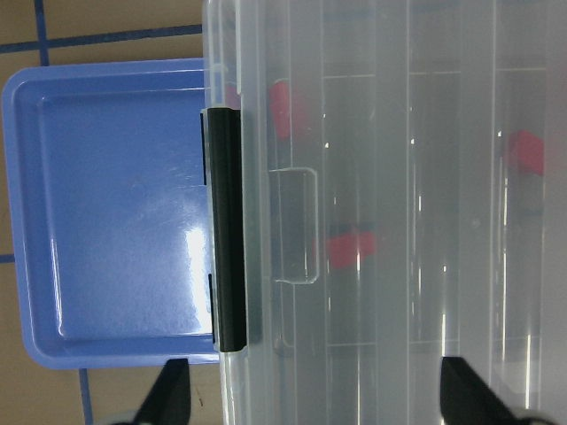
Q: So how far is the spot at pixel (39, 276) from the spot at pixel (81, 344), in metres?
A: 0.092 m
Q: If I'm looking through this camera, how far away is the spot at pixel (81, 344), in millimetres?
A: 475 mm
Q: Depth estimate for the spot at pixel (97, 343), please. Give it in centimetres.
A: 47.5 cm
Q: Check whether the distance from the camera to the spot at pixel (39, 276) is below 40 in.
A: yes
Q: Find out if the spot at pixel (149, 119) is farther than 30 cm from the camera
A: yes
